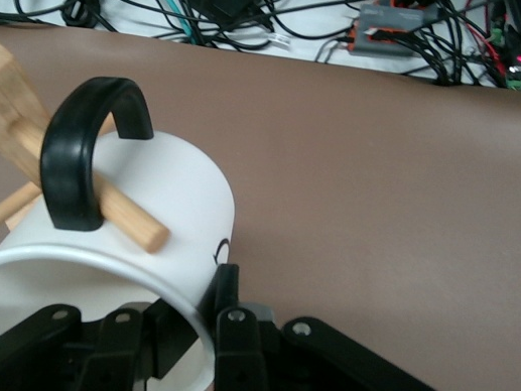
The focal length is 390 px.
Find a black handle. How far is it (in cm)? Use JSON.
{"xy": [76, 123], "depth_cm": 11.5}
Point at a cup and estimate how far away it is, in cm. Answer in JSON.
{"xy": [172, 188], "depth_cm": 15.2}
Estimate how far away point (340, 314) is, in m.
0.442
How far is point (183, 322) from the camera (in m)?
0.117
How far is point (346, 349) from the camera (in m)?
0.102
